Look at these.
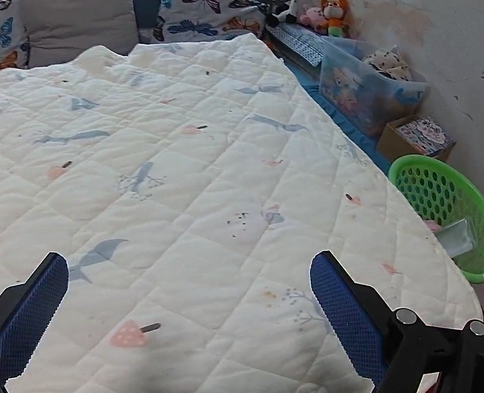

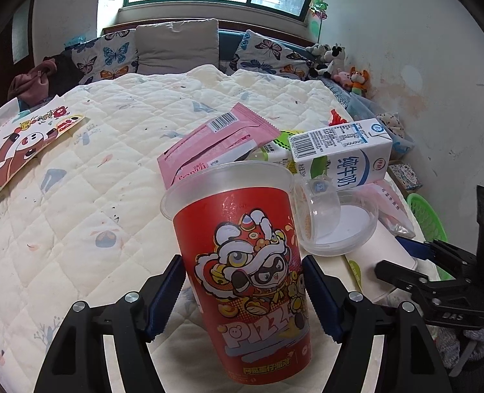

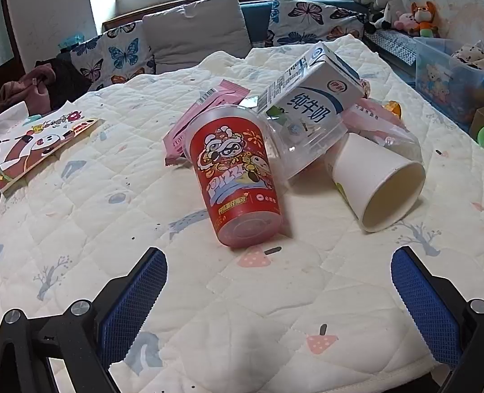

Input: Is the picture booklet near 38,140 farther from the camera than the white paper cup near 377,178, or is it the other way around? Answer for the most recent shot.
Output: picture booklet
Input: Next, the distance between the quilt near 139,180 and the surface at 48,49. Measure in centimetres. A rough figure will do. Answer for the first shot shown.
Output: 140
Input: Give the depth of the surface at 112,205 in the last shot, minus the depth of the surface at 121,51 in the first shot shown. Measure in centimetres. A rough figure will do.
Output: -102
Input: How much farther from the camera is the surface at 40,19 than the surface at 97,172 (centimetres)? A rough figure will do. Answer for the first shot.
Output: 76
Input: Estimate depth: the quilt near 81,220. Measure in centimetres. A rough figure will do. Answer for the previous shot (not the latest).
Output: 16
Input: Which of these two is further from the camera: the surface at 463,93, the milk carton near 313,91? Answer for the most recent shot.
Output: surface at 463,93
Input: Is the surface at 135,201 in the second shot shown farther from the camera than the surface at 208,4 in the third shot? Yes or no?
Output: No
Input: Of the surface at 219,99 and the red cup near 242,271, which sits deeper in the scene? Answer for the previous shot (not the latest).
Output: surface at 219,99
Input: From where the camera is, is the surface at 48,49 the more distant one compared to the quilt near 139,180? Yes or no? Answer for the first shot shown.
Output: Yes
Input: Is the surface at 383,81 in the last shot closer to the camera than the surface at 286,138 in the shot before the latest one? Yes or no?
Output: No
